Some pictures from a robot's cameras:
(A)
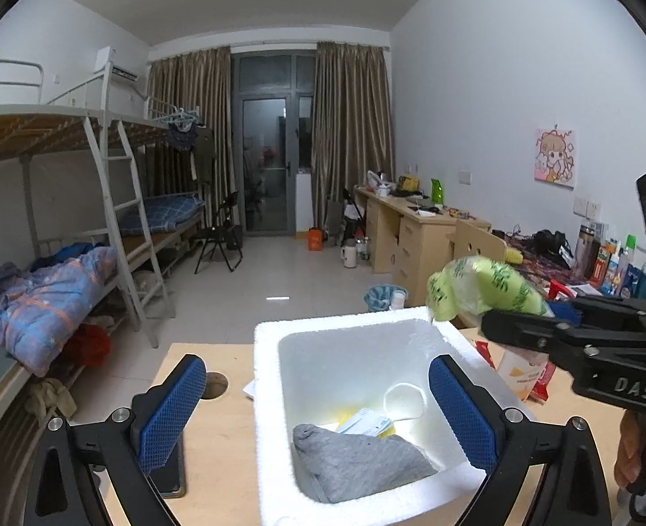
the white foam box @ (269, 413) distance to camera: 14 cm.
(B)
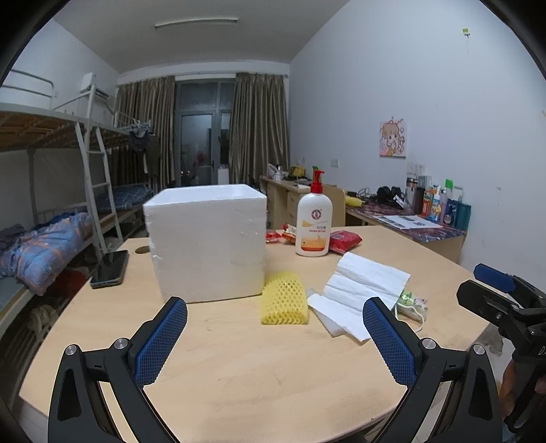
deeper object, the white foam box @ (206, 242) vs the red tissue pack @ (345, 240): The red tissue pack.
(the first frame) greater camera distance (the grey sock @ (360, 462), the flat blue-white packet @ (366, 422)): The flat blue-white packet.
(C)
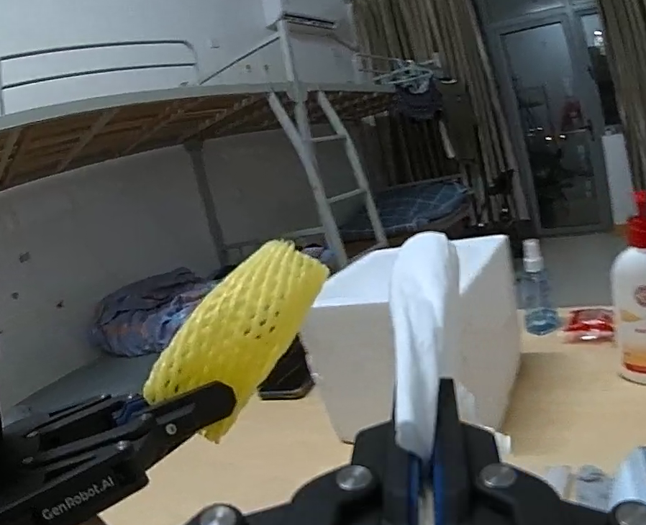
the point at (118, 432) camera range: 17 cm.
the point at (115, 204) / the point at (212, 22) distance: 154 cm.
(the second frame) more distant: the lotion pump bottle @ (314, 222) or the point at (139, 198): The point at (139, 198).
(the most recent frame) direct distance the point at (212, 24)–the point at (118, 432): 333 cm.
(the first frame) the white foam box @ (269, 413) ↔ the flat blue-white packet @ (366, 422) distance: 15 cm.
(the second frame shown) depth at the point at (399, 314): 27 cm.
